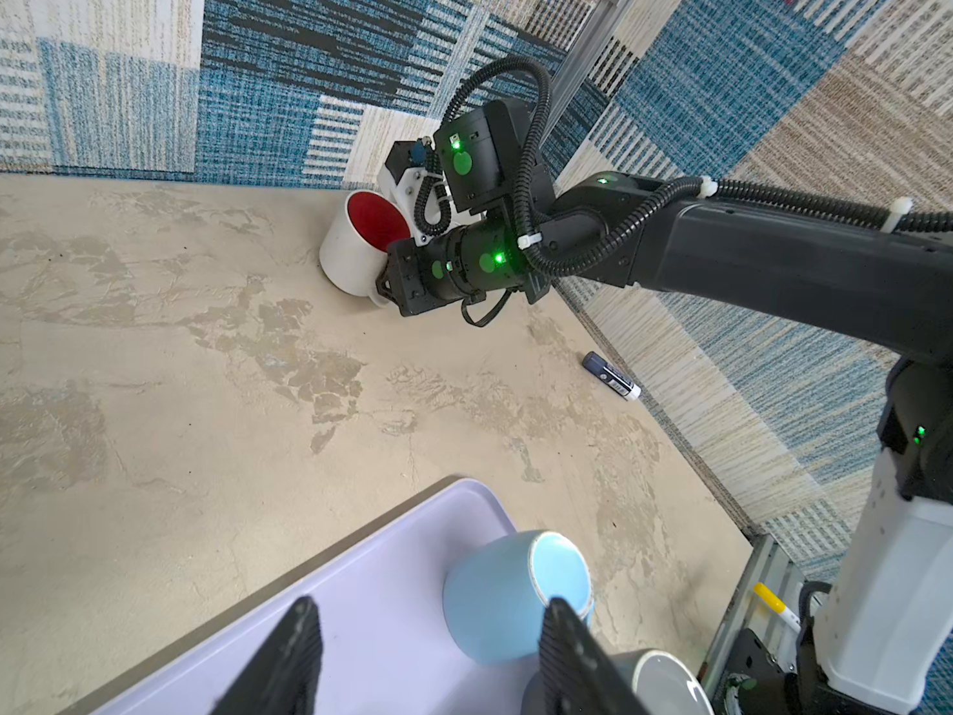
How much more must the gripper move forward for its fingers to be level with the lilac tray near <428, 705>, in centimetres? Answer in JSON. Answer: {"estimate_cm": 12.2}
